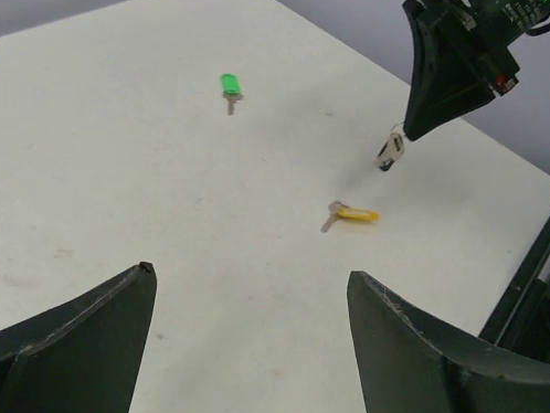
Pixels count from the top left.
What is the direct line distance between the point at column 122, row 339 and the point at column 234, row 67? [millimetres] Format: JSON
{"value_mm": 590}
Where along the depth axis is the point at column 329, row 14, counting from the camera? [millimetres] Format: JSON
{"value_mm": 814}
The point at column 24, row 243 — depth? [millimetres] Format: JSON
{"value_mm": 405}
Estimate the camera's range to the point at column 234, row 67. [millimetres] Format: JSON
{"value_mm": 654}
